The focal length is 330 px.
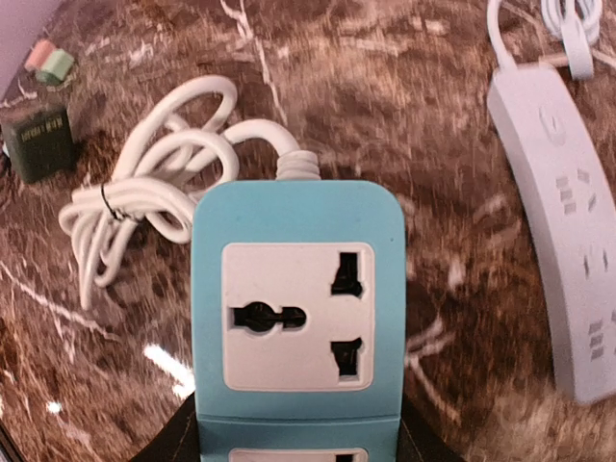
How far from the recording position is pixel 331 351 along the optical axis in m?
0.070

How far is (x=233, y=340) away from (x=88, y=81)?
35.9 cm

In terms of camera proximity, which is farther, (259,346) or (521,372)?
(521,372)

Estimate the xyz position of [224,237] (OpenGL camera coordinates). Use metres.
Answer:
(-0.017, -0.001, -0.072)

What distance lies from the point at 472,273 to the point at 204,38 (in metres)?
0.265

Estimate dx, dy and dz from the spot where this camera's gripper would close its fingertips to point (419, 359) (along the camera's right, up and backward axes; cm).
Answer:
(6.0, -1.3, -5.7)

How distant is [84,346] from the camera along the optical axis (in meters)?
0.215

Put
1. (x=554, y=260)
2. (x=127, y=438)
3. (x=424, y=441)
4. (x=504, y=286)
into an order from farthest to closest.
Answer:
1. (x=127, y=438)
2. (x=504, y=286)
3. (x=554, y=260)
4. (x=424, y=441)

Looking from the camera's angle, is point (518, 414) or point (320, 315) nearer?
point (320, 315)

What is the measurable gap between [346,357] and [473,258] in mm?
115

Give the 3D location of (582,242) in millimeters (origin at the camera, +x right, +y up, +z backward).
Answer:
(131, -5, -113)

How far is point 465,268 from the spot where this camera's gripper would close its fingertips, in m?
0.109

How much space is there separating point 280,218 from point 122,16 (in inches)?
15.61

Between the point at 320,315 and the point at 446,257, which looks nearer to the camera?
the point at 320,315

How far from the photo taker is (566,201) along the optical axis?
0.119 meters

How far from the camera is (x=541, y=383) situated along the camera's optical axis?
0.128m

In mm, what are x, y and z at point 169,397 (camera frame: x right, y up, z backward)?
(-84, -108, -185)

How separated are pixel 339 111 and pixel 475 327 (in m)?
0.145

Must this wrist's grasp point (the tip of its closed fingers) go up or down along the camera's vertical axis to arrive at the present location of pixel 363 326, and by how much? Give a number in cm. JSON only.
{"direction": "up", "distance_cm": 3.1}

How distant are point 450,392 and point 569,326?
6.7 centimetres

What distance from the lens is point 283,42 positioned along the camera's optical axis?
0.214 metres

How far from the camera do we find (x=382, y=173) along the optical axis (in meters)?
0.175

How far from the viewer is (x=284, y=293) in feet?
0.233

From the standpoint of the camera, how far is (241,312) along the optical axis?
0.073 metres

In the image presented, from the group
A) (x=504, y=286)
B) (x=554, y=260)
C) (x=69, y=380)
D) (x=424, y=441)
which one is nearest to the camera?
(x=424, y=441)

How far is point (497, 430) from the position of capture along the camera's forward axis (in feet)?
0.427

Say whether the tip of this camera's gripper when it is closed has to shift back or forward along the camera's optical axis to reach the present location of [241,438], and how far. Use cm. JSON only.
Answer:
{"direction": "back", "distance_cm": 2.6}
